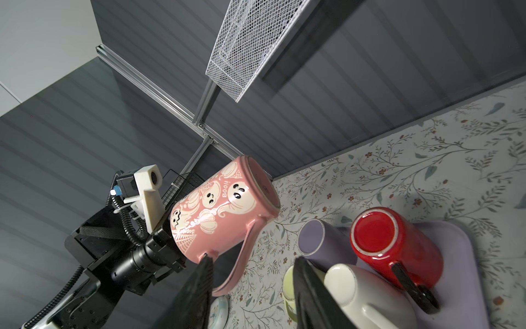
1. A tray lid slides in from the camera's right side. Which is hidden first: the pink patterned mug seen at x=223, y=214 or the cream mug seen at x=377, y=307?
the cream mug
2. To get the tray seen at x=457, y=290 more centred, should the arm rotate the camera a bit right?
yes
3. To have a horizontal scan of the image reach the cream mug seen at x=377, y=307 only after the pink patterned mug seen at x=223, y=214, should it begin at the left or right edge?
left
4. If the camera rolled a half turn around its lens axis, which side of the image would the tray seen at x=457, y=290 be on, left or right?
left
